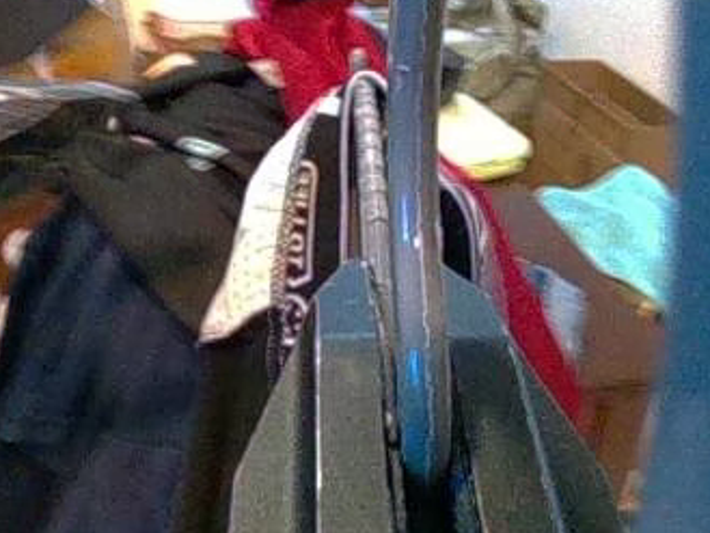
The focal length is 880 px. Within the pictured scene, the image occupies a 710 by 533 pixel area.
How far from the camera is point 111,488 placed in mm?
473

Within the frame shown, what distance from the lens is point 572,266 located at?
73.8cm

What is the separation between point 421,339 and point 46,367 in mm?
449

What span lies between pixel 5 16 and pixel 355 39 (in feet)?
1.26

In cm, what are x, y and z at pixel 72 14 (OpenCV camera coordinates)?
(-7.9, -7.1, 23.6)

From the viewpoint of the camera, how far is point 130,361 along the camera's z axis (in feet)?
1.58

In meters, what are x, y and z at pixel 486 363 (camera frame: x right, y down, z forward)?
(0.012, 0.009, 0.083)

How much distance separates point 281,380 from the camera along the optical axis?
82 mm

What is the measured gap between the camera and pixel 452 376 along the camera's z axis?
81 mm

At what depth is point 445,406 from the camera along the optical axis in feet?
0.25

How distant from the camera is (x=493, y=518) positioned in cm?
7.0

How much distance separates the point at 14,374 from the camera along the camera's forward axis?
0.49 metres

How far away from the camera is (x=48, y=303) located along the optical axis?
506mm

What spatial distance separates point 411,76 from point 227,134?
1.554 feet

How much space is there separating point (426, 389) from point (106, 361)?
43.1 centimetres

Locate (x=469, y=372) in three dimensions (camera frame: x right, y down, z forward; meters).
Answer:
(0.010, 0.009, 0.081)

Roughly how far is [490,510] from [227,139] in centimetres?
48.3
